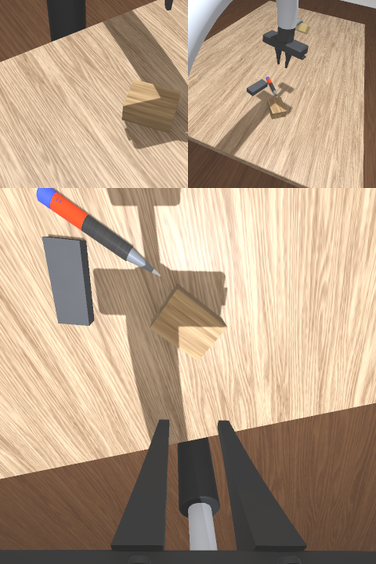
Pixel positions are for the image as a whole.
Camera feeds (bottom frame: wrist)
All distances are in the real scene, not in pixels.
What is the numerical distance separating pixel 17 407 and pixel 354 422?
60.45 inches

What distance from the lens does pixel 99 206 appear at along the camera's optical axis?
0.221m

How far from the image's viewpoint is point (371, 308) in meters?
0.296

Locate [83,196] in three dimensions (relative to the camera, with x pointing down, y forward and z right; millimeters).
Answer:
(-177, 216, -103)

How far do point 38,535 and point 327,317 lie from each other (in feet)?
7.993

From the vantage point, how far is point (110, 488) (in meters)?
1.486

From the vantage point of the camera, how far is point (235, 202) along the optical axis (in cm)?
22.8

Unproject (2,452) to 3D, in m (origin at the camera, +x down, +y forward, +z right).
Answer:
(0.138, 0.393, -0.338)

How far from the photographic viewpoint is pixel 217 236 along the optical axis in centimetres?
24.3

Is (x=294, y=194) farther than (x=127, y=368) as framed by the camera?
No

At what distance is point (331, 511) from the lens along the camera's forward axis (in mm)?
1780

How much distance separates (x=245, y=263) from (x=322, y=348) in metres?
0.164

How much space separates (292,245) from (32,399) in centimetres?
40.9

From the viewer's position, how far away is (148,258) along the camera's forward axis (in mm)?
248

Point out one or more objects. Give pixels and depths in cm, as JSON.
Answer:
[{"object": "block", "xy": [187, 322], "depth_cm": 25.6}, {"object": "marker", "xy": [91, 227], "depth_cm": 21.6}]

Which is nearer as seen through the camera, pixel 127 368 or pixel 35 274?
pixel 35 274

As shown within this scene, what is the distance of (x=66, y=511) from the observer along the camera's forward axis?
1602 millimetres
